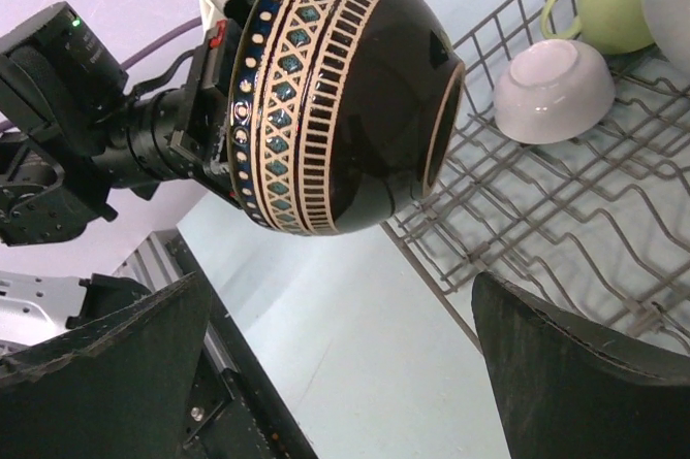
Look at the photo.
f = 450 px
After a horizontal flip of this frame, like a selfie preview, where would the dish rack at [578, 236] appear: left or right?
left
Would turning the camera left reduce the error in centring the white bowl at [554, 89]?
no
